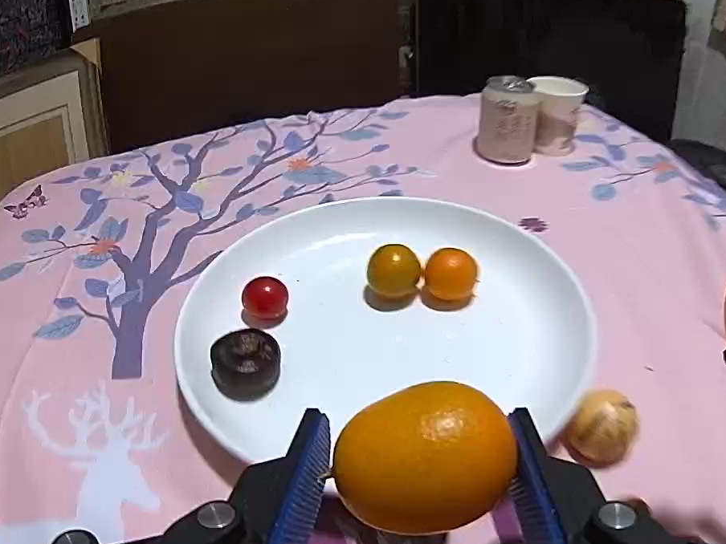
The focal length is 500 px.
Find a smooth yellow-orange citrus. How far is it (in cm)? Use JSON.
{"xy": [426, 456], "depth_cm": 9.4}
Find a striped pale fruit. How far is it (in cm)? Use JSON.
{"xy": [601, 428], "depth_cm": 24.2}
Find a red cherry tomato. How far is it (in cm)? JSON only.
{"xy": [263, 296], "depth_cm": 30.7}
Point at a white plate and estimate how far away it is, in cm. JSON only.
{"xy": [503, 351], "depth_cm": 30.8}
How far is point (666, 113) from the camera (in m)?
1.56
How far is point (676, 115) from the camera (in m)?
1.63
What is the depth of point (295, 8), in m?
1.11
